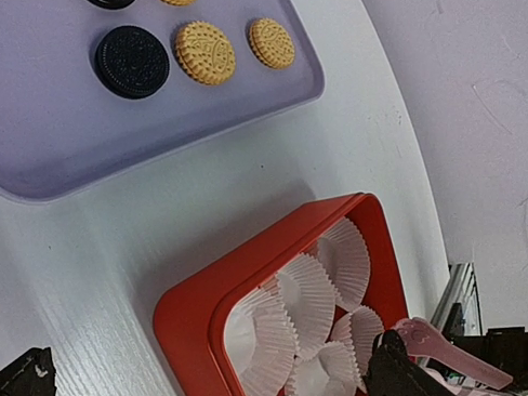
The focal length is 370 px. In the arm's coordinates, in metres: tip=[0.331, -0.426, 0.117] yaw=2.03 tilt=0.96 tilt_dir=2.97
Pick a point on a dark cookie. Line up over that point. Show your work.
Dark cookie: pixel (131, 61)
Where the gripper would land: (78, 332)
Offset right in the image ≈ 0.011 m
Offset up in the image ≈ 0.153 m
Image right, in the arm's axes = (cos(yaw), sin(yaw)) = (cos(2.03), sin(2.03)) = (-0.443, 0.896)
Image up, in the arm's axes = (-sin(yaw), cos(yaw)) = (-0.896, -0.443)
Move = offset right · image right + offset up · image up = 0.011 · (-0.443, 0.896) + 0.153 · (-0.896, -0.443) = (-0.142, -0.058) m
New position = tip + move = (0.331, -0.426) + (-0.142, -0.058) = (0.189, -0.484) m
Length of the move = √((-0.142)² + (-0.058)²) = 0.153 m
Already lined up (within 0.02 m)? 0.153 ≥ 0.02, so no
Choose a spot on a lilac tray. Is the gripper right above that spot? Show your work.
Lilac tray: pixel (42, 131)
Where the gripper would land: (78, 332)
Offset right in the image ≈ -0.030 m
Offset up in the image ≈ 0.102 m
Image right, in the arm's axes = (cos(yaw), sin(yaw)) = (cos(2.03), sin(2.03)) = (-0.443, 0.896)
Image up, in the arm's axes = (-sin(yaw), cos(yaw)) = (-0.896, -0.443)
Move = offset right · image right + offset up · image up = -0.030 · (-0.443, 0.896) + 0.102 · (-0.896, -0.443) = (-0.078, -0.072) m
New position = tip + move = (0.331, -0.426) + (-0.078, -0.072) = (0.253, -0.498) m
Length of the move = √((-0.078)² + (-0.072)²) = 0.106 m
Lined up (within 0.02 m)? 0.106 ≥ 0.02, so no
